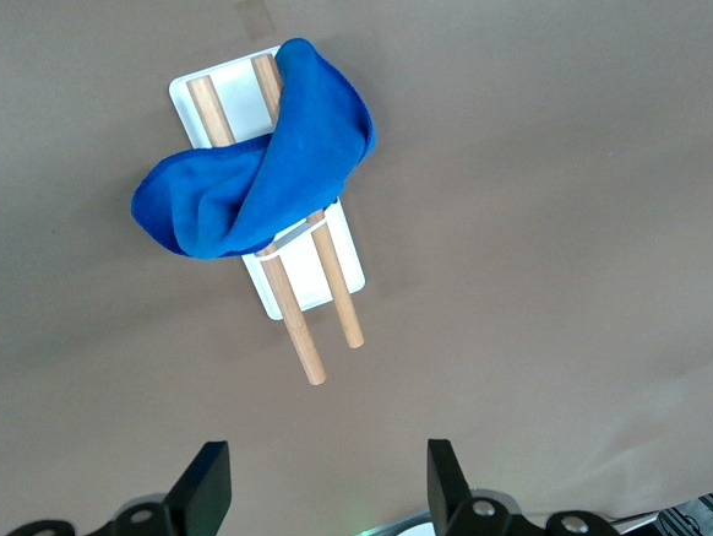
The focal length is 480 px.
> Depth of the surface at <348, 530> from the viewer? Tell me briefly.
25.5 inches, roughly.
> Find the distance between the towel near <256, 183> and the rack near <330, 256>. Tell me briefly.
They're about 4.4 inches apart.
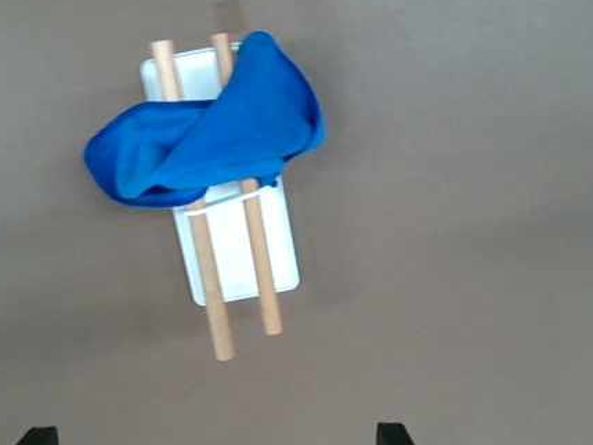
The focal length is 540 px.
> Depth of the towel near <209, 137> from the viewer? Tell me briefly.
13.4 inches, roughly.
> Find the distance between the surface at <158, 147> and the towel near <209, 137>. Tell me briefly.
They're about 1.4 inches apart.
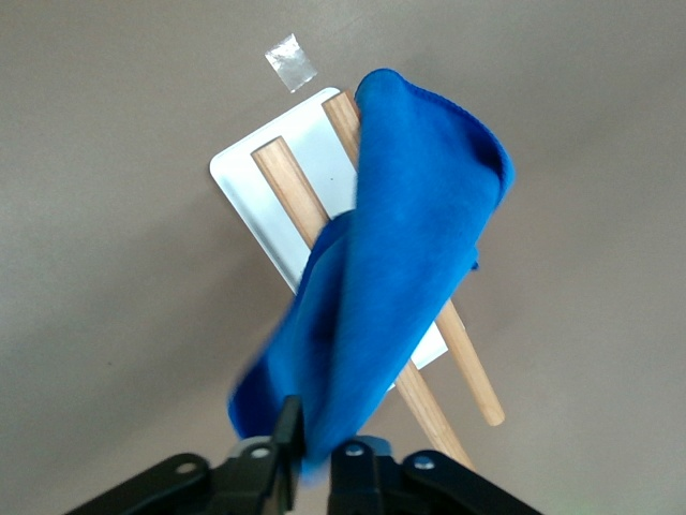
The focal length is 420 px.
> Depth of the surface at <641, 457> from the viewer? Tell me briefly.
20.0 inches, roughly.
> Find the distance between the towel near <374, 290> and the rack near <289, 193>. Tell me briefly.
They're about 2.1 inches apart.
